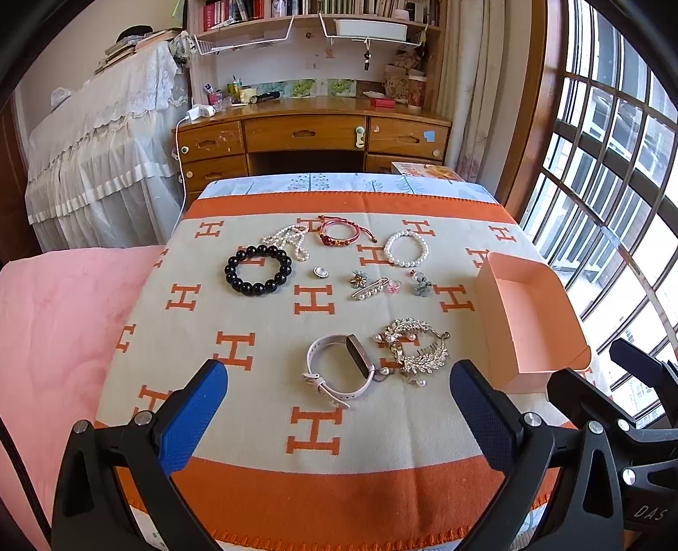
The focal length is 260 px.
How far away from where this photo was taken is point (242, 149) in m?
0.96

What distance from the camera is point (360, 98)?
1.16 metres

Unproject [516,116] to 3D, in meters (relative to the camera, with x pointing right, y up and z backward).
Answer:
(0.622, 0.568, -0.648)

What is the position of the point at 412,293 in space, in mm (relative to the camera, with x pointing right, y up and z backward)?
(90, -22, -315)

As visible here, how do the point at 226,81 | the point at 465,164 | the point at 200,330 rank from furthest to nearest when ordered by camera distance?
the point at 226,81 → the point at 465,164 → the point at 200,330

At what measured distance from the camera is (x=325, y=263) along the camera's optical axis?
0.35 metres

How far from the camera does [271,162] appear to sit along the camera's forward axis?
3.512 feet

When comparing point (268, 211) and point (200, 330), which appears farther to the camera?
point (268, 211)

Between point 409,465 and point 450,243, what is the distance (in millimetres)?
323

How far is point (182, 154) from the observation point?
3.050ft

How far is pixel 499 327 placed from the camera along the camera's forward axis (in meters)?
0.24

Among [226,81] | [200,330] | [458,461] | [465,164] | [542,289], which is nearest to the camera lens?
[458,461]

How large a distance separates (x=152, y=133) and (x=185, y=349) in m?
1.17

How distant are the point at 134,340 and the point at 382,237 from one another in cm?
37.6

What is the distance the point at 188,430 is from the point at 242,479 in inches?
6.08

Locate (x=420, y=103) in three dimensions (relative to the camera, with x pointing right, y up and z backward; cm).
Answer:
(37.8, 79.9, -99.3)

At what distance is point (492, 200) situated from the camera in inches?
20.43

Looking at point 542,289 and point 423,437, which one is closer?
point 423,437

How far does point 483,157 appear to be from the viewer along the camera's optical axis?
2.992ft

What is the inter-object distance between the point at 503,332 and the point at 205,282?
0.36 m

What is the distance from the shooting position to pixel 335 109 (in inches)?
34.75

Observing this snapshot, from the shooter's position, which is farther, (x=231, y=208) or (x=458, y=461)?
(x=231, y=208)

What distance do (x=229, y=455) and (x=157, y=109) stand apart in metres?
1.36
